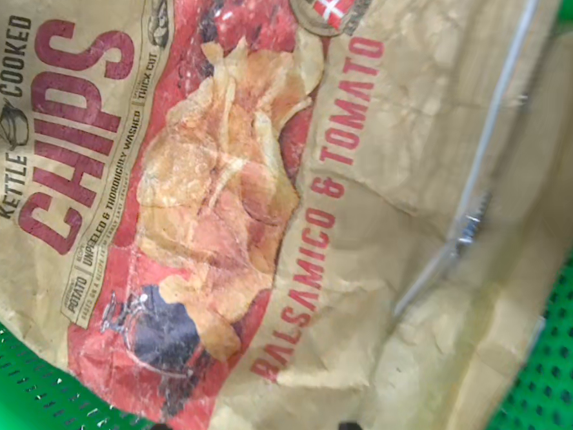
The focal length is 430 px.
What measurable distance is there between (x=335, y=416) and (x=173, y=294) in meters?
0.08

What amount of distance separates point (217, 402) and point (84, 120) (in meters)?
0.14

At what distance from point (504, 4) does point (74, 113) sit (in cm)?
19.4

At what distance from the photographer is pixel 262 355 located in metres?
0.18

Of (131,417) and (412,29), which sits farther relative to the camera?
(131,417)

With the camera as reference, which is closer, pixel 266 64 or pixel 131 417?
pixel 266 64

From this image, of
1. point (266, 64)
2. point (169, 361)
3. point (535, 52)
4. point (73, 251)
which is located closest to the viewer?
point (535, 52)

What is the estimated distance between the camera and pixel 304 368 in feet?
0.59

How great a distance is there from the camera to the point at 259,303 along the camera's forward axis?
18.2cm

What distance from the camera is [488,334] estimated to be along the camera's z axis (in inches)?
6.38

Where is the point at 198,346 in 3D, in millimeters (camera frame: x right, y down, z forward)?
(-39, 53, 189)

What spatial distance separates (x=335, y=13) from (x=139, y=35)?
9.5 centimetres

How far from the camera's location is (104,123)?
0.21 m

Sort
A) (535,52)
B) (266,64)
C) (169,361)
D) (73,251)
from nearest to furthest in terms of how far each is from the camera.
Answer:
(535,52)
(266,64)
(169,361)
(73,251)

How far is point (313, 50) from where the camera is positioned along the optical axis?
164 mm

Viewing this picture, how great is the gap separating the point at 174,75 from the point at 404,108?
101 mm

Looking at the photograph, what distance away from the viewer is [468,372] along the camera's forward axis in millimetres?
164

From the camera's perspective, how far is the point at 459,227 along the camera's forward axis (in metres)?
0.16

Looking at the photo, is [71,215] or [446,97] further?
[71,215]

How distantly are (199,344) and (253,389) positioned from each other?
0.03 meters

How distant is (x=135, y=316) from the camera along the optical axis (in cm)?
19.9

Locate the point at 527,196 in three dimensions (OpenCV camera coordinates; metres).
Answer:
(0.081, -0.006, 0.154)

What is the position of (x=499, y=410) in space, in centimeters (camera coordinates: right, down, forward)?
(7.7, 6.7, 16.9)
